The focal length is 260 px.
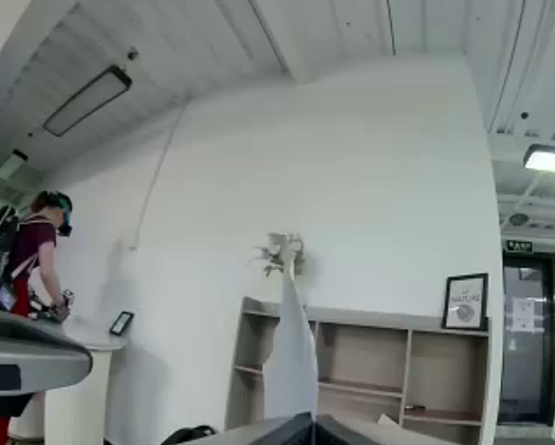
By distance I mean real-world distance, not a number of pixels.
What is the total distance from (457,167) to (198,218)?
138.2 centimetres

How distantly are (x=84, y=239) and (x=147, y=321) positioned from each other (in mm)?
1226

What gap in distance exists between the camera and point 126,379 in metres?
1.284

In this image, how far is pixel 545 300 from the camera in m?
2.513

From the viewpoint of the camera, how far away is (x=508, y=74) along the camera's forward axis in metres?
1.419

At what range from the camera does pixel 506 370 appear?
7.633 feet

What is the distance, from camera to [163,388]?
3.813ft

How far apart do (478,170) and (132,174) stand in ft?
7.776

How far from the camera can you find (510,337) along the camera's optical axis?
99.01 inches

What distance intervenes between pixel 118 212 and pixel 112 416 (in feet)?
4.731

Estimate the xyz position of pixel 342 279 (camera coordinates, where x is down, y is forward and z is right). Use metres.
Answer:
(0.231, 1.051, 0.267)

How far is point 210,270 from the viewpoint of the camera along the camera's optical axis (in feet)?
4.425

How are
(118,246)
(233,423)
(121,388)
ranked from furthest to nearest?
(118,246) → (121,388) → (233,423)

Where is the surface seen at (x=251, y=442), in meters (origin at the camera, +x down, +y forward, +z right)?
(0.071, 0.069, -0.011)

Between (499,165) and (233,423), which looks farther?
(499,165)

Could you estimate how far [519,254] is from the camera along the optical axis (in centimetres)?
289.4

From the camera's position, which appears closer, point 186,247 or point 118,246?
point 186,247
